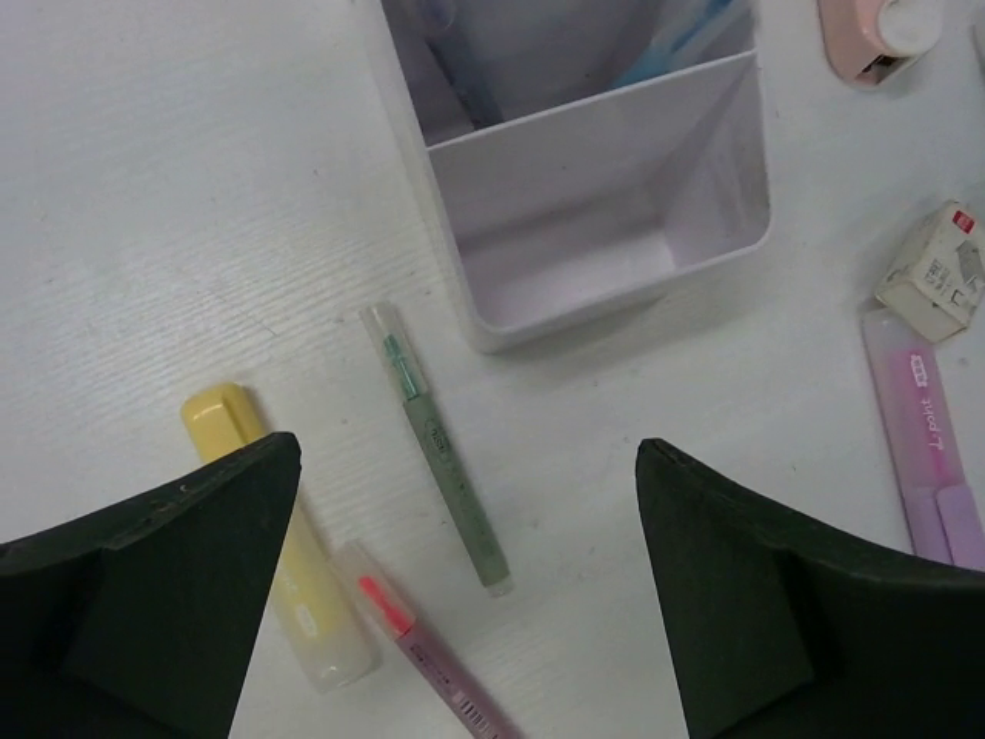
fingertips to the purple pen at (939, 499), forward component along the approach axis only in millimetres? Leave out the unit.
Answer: 33
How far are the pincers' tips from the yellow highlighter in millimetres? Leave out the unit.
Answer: 117
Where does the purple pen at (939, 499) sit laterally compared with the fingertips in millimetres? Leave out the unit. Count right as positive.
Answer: +187
